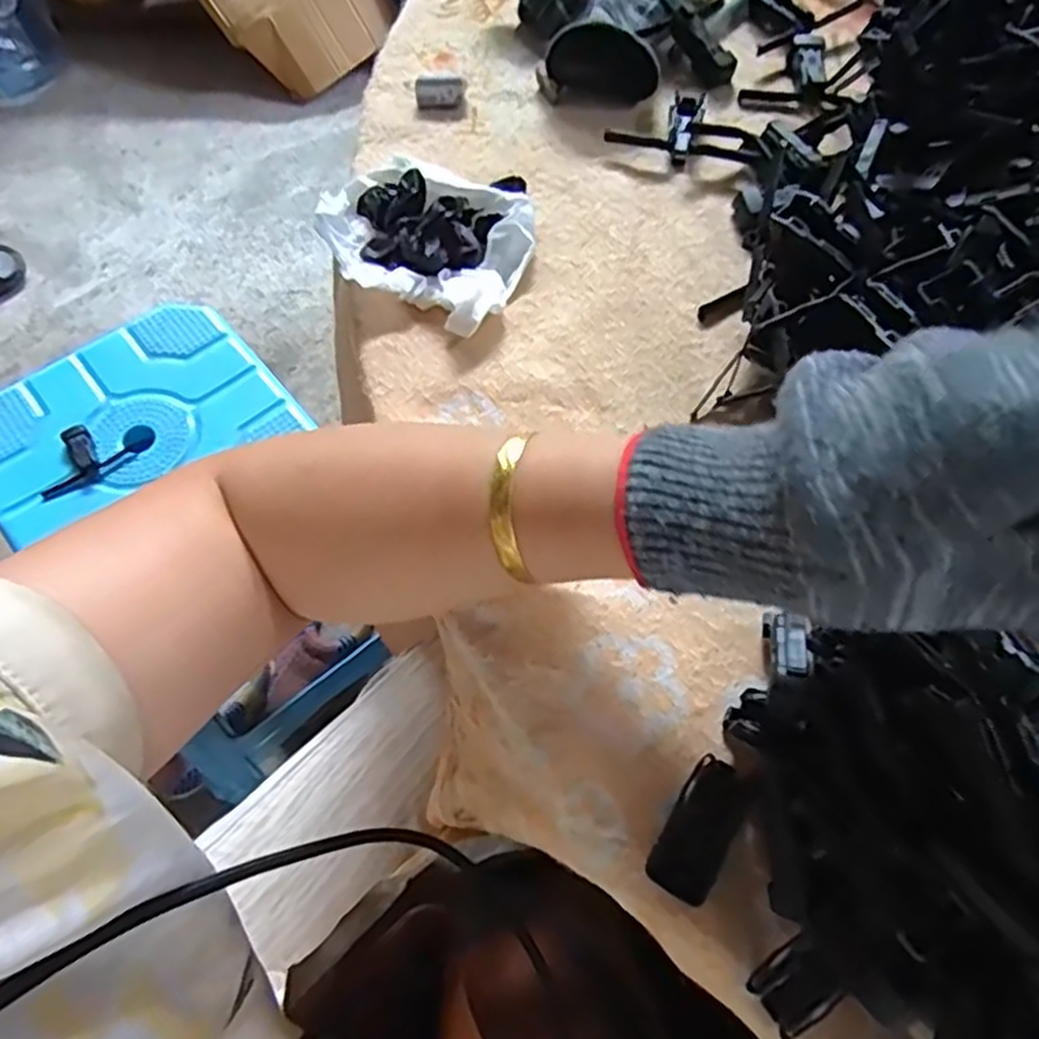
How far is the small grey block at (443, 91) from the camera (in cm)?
44.2
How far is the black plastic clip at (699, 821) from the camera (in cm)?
26.0
